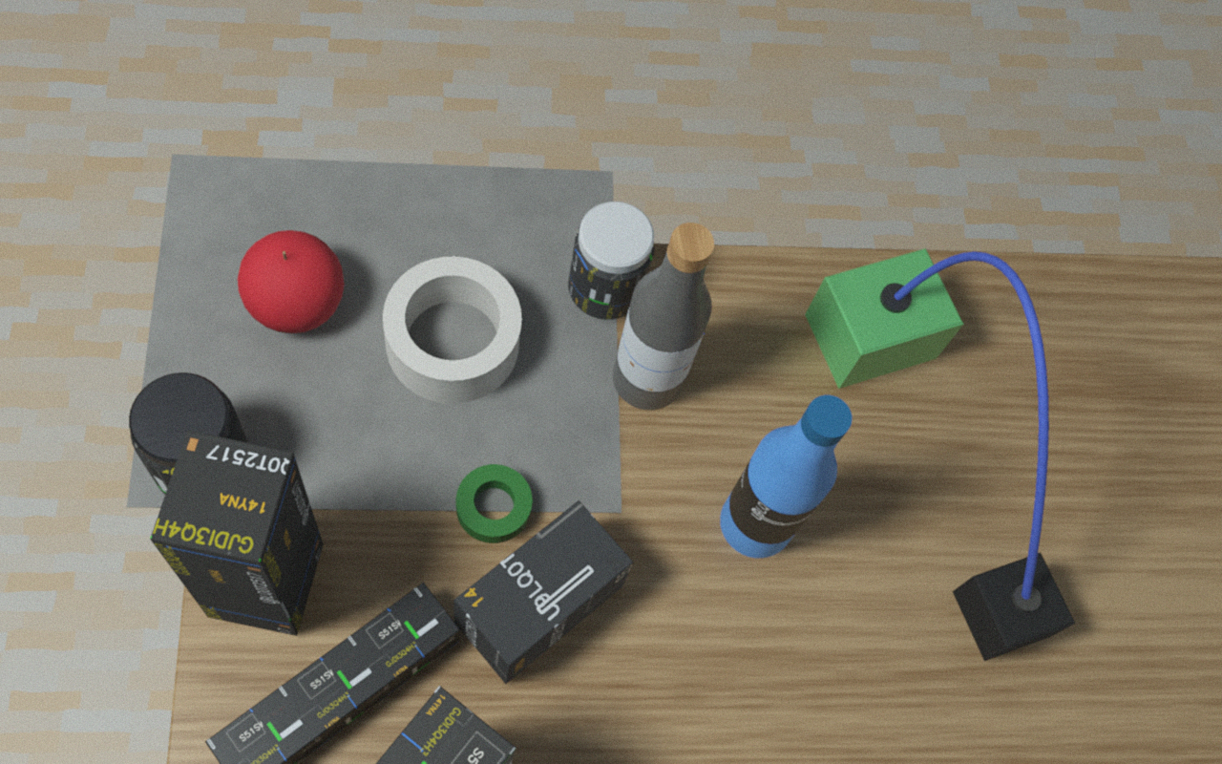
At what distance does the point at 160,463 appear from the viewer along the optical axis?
3.103 ft

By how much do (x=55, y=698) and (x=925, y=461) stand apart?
1231mm

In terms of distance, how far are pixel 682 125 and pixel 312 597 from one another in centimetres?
138.1

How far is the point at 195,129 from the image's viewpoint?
6.914ft

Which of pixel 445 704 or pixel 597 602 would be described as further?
pixel 597 602

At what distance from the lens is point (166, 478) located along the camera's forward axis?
0.967 meters

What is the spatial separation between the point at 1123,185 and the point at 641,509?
1524mm

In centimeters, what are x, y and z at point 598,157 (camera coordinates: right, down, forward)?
(-2.1, -36.8, 216.6)

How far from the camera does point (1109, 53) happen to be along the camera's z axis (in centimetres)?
236.7

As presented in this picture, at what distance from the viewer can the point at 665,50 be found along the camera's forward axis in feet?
7.435

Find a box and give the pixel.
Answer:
[541, 591]

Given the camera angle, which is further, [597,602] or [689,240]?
[597,602]

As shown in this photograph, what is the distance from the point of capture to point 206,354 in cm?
107.8

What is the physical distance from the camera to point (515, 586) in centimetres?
95.6

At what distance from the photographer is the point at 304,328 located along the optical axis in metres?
1.059

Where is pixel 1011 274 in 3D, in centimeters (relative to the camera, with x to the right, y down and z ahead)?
(27.5, -7.4, 90.9)

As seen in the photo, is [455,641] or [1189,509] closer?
[455,641]

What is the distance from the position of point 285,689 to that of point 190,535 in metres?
0.184
